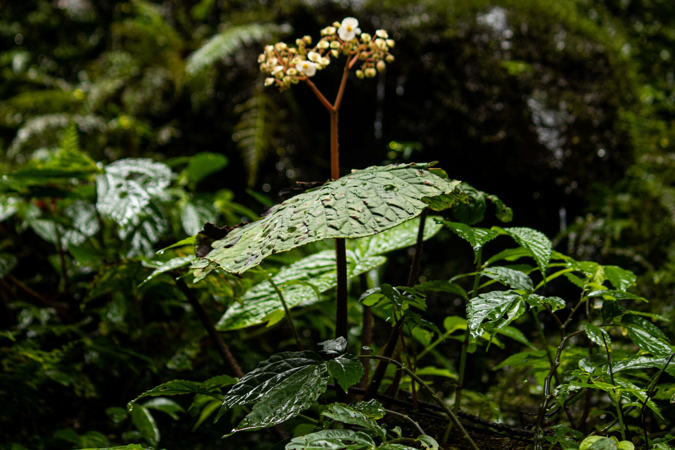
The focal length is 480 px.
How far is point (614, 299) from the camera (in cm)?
32.2
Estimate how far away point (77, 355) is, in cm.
55.1
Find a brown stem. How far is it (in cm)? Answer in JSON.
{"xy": [211, 330], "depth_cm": 39.7}
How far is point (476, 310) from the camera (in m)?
0.30
